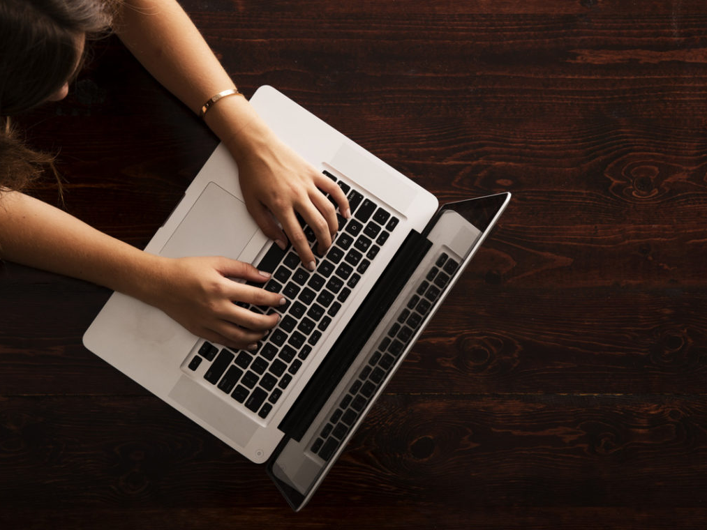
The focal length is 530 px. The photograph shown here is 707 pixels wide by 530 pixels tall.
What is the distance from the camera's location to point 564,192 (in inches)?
36.5

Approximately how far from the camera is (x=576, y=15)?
932 mm

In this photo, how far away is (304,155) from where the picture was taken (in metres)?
0.82

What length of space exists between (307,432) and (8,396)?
0.52 metres

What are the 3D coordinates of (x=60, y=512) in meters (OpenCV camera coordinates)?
(-0.48, 0.41, 0.87)

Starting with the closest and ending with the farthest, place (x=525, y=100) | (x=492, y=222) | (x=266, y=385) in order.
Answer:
(x=492, y=222), (x=266, y=385), (x=525, y=100)

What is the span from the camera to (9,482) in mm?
869

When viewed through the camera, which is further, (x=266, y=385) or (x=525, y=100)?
(x=525, y=100)

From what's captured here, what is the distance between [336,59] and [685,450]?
0.90m

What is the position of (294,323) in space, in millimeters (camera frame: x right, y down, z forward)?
(-87, 88, 796)

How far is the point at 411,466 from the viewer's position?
2.96ft

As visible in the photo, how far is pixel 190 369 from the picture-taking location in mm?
786

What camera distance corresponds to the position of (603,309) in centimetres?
92

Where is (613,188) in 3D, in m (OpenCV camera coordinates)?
(0.46, -0.13, 0.93)

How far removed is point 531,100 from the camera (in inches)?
36.5

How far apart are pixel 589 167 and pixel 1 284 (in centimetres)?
101

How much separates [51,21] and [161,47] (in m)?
0.26

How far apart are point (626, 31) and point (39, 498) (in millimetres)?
1270

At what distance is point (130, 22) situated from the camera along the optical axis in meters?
0.78

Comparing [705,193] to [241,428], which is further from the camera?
[705,193]

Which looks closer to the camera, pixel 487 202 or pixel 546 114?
pixel 487 202

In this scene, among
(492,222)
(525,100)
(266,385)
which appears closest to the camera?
(492,222)

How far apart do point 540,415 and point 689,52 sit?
69 cm
